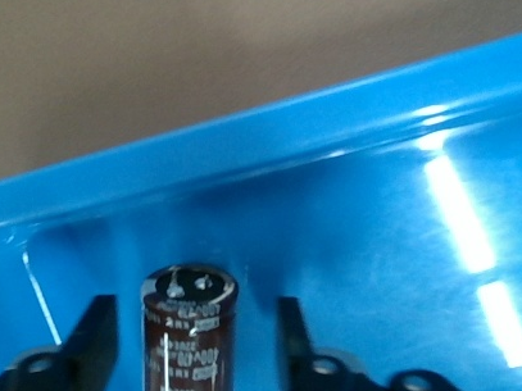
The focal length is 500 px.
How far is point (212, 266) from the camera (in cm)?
16.5
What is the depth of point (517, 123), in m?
0.141
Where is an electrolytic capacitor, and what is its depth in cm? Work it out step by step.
Position in the image: (189, 353)
Endpoints: (144, 352), (232, 352)
Apparent size = 232 - 144 = 88 px
Physical size ~ 2.5 cm
Depth = focal length * physical size / apparent size = 500 * 2.5 / 88 = 14.2 cm
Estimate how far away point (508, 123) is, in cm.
14.1
